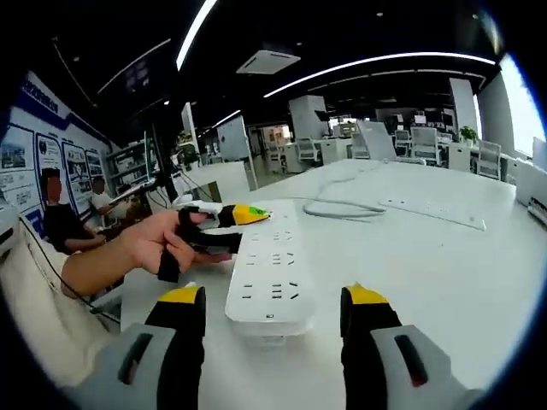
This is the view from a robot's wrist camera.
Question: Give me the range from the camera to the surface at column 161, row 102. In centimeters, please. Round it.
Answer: 64 cm

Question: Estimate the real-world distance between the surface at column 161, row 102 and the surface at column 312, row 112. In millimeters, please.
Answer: 6021 mm

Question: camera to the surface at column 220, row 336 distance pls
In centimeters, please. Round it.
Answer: 16 cm

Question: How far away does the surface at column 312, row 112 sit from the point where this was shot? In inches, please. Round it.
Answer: 220 in

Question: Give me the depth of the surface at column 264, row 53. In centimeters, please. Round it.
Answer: 211 cm

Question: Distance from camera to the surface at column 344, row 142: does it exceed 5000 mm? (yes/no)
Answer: no

